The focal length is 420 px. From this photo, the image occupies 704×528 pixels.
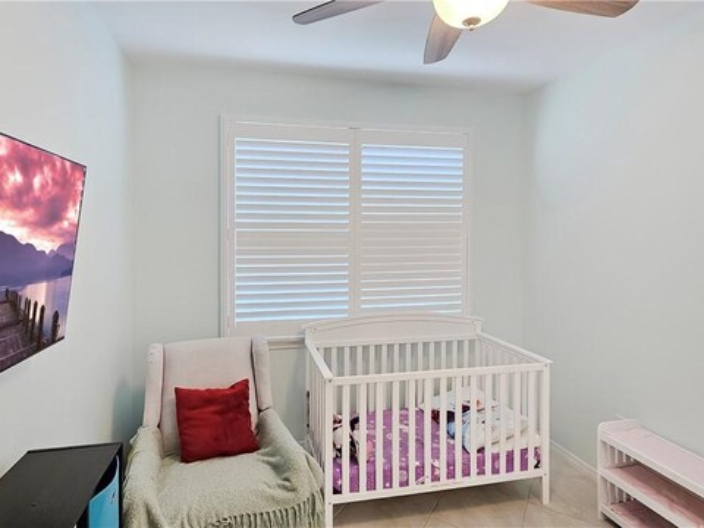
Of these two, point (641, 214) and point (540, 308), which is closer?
point (641, 214)

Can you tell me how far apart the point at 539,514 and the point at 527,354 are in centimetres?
83

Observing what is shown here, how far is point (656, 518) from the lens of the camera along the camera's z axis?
218 centimetres

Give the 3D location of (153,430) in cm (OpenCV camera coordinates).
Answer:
(-104, 86, 215)

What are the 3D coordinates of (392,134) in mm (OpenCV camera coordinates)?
(279, -917, 3015)

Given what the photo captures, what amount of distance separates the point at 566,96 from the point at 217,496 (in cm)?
309

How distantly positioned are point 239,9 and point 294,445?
2.09 m

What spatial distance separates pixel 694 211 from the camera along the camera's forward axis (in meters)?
2.09

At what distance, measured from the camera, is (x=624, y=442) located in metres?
2.17

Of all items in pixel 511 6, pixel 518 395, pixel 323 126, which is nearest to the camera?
pixel 511 6

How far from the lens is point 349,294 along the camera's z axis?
2.97 meters

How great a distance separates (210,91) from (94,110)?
0.96 meters

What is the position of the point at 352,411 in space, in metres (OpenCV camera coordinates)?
(0.00, 1.05, 3.02)

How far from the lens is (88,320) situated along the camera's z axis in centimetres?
178

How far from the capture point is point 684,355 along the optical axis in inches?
84.6

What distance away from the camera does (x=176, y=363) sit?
7.70ft

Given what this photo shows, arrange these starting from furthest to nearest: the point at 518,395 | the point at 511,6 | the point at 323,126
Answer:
the point at 323,126, the point at 518,395, the point at 511,6

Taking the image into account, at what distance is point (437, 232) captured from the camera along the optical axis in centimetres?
315

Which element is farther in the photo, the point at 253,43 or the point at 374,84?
the point at 374,84

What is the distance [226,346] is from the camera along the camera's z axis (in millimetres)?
2462

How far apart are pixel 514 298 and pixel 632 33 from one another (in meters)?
1.81

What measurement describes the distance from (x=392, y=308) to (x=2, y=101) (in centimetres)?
243

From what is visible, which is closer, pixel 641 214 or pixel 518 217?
pixel 641 214
